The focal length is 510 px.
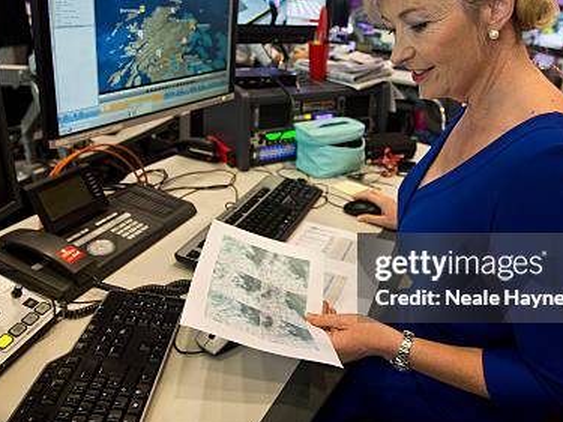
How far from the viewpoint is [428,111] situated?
2817 mm

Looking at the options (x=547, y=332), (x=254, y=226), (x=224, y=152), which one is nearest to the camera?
(x=547, y=332)

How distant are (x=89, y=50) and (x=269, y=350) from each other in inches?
27.6

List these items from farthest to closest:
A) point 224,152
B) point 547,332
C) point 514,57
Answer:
point 224,152
point 514,57
point 547,332

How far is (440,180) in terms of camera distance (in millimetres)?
954

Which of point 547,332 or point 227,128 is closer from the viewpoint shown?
point 547,332

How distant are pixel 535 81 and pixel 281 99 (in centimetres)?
78

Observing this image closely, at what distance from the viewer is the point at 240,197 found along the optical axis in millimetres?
1318

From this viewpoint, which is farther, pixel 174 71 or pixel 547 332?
pixel 174 71

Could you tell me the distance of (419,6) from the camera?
86cm

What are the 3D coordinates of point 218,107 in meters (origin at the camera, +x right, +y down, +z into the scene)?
(-0.20, -0.33, 1.57)

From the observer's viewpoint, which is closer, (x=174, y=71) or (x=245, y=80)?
(x=174, y=71)

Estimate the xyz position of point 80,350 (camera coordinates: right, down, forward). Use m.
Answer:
(-0.29, 0.20, 0.75)

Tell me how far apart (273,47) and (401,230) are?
1.24 meters

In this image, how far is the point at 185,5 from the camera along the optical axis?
48.4 inches

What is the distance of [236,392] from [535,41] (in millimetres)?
4300

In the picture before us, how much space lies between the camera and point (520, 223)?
77 cm

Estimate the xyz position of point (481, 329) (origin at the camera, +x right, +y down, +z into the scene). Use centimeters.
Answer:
(34, 20, 90)

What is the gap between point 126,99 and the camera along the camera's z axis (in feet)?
3.78

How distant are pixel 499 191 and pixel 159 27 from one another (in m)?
0.84

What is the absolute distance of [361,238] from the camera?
1.21m

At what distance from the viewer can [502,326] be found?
0.88 m

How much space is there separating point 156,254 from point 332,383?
0.45m
